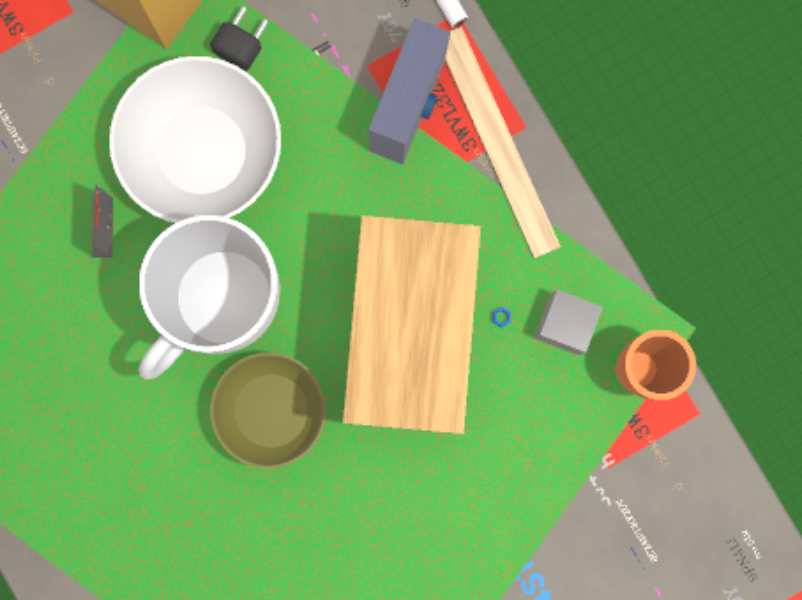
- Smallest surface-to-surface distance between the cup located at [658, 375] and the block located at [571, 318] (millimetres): 23
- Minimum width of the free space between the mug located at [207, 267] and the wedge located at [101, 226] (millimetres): 44
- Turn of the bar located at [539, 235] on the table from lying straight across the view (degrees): 66
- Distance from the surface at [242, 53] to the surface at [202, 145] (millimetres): 74
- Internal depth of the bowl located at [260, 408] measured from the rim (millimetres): 25
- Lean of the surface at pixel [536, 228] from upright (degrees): 90
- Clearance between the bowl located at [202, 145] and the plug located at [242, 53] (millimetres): 13
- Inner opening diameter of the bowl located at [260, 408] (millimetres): 79
